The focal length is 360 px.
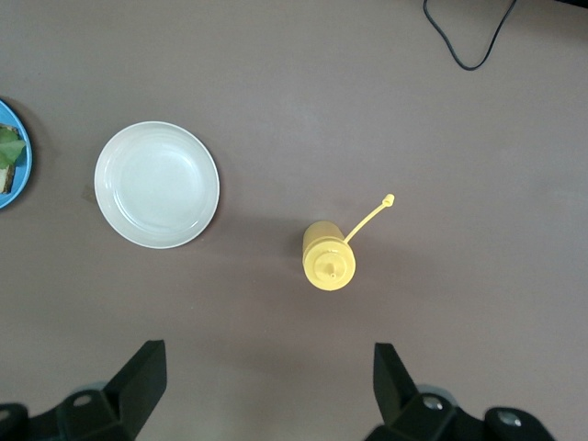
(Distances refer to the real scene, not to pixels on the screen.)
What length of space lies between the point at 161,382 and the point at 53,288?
1.933 feet

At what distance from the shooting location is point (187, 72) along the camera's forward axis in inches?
21.78

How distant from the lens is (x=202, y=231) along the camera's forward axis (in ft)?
1.93

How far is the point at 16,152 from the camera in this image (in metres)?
0.56

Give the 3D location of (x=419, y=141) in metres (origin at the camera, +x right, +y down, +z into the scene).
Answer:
(0.195, -0.128, 0.561)

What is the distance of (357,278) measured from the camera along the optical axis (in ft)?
1.96

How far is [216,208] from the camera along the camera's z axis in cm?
57.8

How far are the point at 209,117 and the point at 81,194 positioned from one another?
251mm

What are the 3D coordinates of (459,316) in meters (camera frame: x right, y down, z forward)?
(0.279, 0.161, 0.603)

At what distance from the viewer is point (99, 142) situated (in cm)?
57.2

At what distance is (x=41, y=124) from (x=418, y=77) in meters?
0.60

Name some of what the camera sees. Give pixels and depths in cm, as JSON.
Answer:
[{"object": "yellow squeeze bottle", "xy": [328, 255], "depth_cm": 41.8}, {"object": "blue plate", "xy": [23, 156], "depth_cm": 56.8}]

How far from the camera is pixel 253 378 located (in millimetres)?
627

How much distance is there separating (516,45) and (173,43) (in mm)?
528

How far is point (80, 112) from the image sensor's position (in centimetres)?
56.6

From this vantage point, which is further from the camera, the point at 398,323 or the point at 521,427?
the point at 398,323

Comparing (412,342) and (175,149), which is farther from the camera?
(412,342)

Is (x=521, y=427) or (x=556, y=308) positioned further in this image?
(x=556, y=308)
